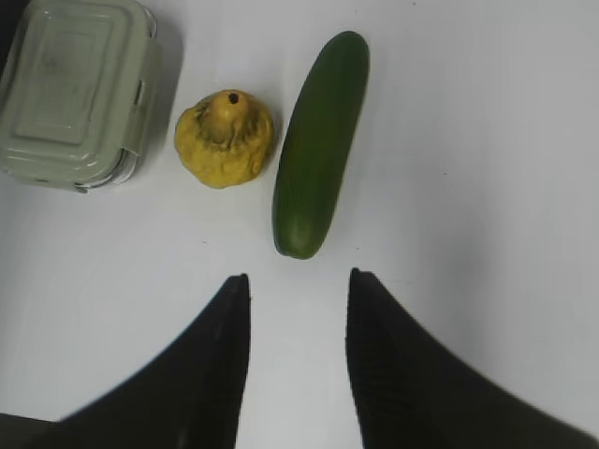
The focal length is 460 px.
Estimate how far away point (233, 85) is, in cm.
37.1
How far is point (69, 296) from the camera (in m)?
0.353
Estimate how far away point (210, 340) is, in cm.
8.4
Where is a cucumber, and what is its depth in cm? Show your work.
Pixel: (322, 140)
Edge pixels: (288, 255), (347, 31)
Size in pixels = √((347 - 288)² + (255 - 31)²) = 232 px
Real size ≈ 17.2 cm
Depth = focal length · real size / size in pixels = 460 · 17.2 / 232 = 34.1 cm
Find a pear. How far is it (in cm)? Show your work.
Pixel: (226, 140)
Edge pixels: (180, 158), (272, 120)
Size in pixels = √((272 - 180)² + (158 - 120)²) = 100 px
Real size ≈ 6.8 cm
Depth = focal length · real size / size in pixels = 460 · 6.8 / 100 = 31.3 cm
